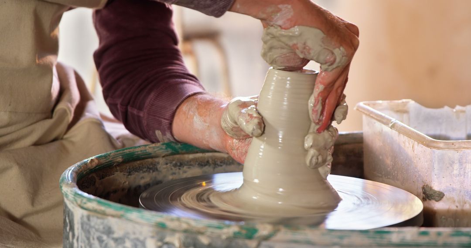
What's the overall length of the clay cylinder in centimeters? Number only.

15.8

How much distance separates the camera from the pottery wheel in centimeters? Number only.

87.0

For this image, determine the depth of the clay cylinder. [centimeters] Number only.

91.8

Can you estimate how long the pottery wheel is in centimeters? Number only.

31.2

